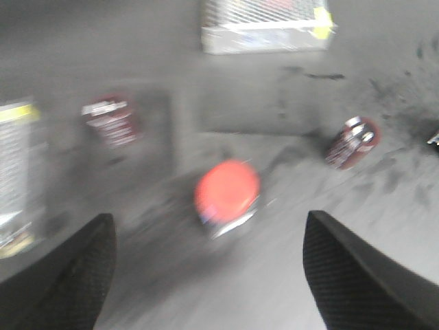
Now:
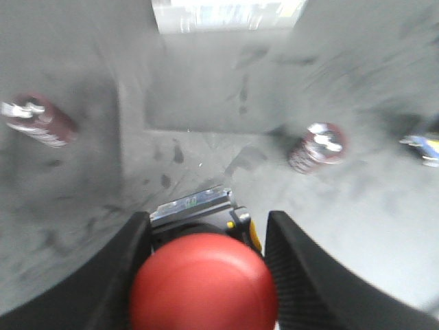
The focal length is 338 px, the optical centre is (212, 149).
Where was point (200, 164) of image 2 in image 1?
[245, 161]
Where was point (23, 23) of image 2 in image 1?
[93, 47]
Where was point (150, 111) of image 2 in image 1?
[201, 116]
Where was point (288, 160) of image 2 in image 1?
[324, 158]
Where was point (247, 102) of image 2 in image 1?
[286, 110]
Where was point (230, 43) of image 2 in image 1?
[268, 62]
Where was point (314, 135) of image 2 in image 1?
[349, 128]
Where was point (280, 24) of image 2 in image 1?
[312, 45]
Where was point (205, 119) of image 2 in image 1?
[249, 124]
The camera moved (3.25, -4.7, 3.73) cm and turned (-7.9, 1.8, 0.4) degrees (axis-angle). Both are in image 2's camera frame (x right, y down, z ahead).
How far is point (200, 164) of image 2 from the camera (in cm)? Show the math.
Same point in image 1: (245, 161)
Lens distortion: small
Corrected for the turn = (245, 161) rotated by (7.9, -1.8, -0.4) degrees = (234, 114)
Disparity in y = 114 - 164 = -50 px
Pixels from centre = 114 - 149 = -35 px
Depth = (focal length * move down - pixels from centre * move ahead) / disparity = (338 * (-4.7) - (-35) * 3.73) / (-50) = (-1588.6 - (-130.55)) / (-50) = -1458.05 / (-50) = 29.2 cm
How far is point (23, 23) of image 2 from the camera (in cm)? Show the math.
Same point in image 1: (93, 47)
Lens distortion: small
Corrected for the turn = (93, 47) rotated by (7.9, -1.8, -0.4) degrees = (73, -7)
Disparity in x = 73 - 23 = 50 px
Pixels from centre = 73 - 212 = -139 px
Depth = (focal length * move right - pixels from centre * move ahead) / disparity = (338 * 3.25 - (-139) * 3.73) / 50 = (1098.5 - (-518.47)) / 50 = 1616.97 / 50 = 32.3 cm
